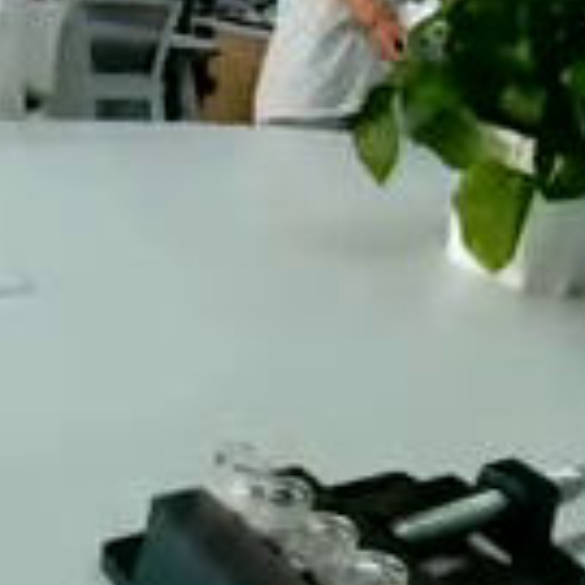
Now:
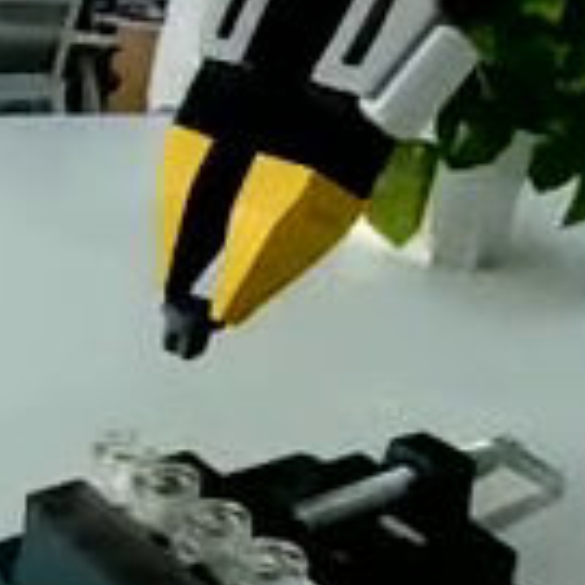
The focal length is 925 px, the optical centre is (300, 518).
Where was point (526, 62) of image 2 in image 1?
out of view
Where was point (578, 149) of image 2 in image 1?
out of view
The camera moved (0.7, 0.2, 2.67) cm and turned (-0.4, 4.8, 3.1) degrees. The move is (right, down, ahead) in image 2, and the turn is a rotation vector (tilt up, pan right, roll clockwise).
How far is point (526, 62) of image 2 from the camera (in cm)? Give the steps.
Match in image 1: out of view, so can't triangulate
Depth by eye ≈ 61.3 cm
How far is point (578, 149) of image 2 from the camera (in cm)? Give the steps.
Match in image 1: out of view, so can't triangulate
Depth by eye ≈ 66.1 cm
